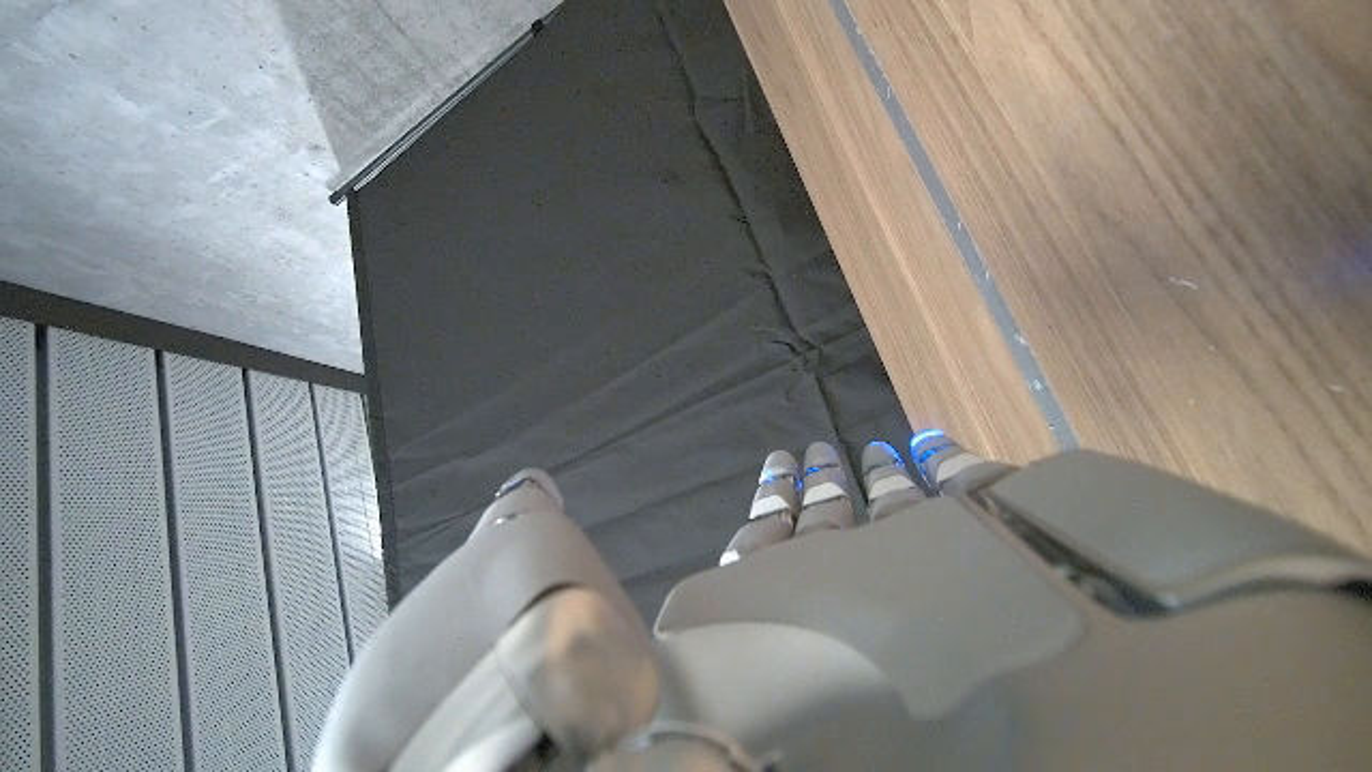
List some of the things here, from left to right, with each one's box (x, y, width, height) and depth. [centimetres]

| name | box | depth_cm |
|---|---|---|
| black fabric backdrop | [349, 0, 560, 620] | 76.7 |
| wooden panel | [729, 0, 324, 461] | 34.0 |

